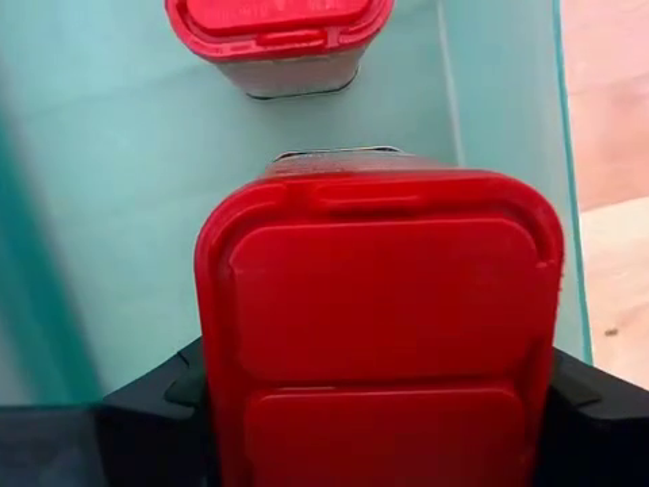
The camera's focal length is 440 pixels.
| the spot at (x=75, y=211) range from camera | 178 mm |
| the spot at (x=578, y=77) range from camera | 170 mm |
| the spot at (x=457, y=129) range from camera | 173 mm |
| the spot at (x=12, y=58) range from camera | 166 mm |
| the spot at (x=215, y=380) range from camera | 63 mm |
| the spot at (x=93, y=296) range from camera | 186 mm |
